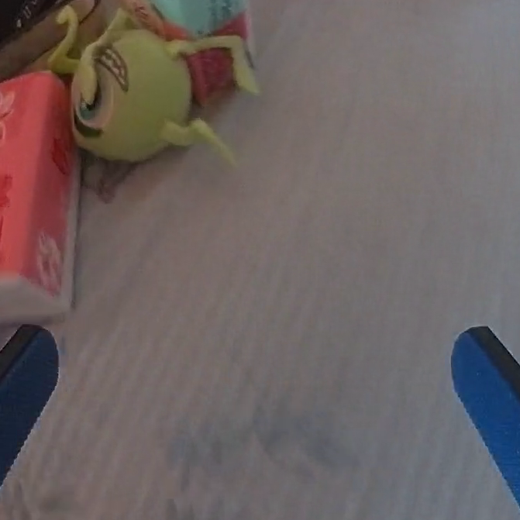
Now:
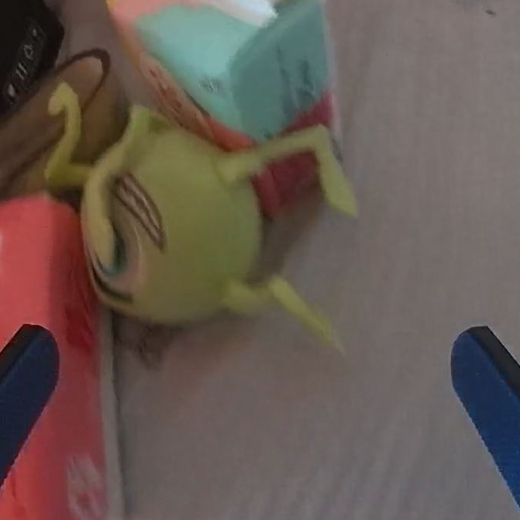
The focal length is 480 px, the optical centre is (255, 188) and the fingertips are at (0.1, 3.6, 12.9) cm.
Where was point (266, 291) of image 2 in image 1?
[192, 127]
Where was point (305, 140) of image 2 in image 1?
[225, 42]
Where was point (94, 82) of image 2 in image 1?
[87, 10]
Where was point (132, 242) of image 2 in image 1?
[106, 88]
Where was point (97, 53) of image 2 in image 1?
out of view
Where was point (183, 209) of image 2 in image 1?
[142, 67]
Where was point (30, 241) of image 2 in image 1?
[34, 98]
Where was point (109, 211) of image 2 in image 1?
[94, 70]
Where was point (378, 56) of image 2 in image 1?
[291, 8]
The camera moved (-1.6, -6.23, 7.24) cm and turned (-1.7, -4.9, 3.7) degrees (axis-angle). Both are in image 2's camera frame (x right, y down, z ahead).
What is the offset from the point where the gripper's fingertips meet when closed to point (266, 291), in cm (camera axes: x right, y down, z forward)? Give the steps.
Same point in image 1: (192, 127)
Lens distortion: small
With the camera's turn undone = (192, 127) rotated by (1.7, 4.9, -3.7) degrees = (229, 116)
Disparity in y = 116 − 291 = -175 px
Pixels from centre = 116 − 188 = -72 px
Depth = (focal length × move down − pixels from centre × move ahead) / disparity = (480 × (-6.23) − (-72) × 7.24) / (-175) = (-2990.4 − (-521.28)) / (-175) = -2469.12 / (-175) = 14.1 cm
Right of the camera = (x − centre x) × depth / focal length = (266 − 255) × 14.1 / 480 = 0.3 cm
Down from the camera = (y − centre y) × depth / focal length = (291 − 188) × 14.1 / 480 = 3.0 cm
From the fingertips = (right, down, depth) − fingertips = (0.3, 3.0, 14.1) − (0.1, 3.6, 12.9) = (0.2, -0.6, 1.2) cm
Between the fingers? maybe
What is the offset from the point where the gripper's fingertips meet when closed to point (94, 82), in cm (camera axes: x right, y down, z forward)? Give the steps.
Same point in image 1: (87, 10)
Lens distortion: too large to triangulate
Depth by eye ≈ 18.4 cm
Right of the camera ≈ -6.5 cm
Down from the camera ≈ -4.3 cm
From the fingertips = (right, down, depth) − fingertips = (-6.5, -4.3, 18.4) − (0.1, 3.6, 12.9) = (-6.6, -7.9, 5.5) cm
Between the fingers? no
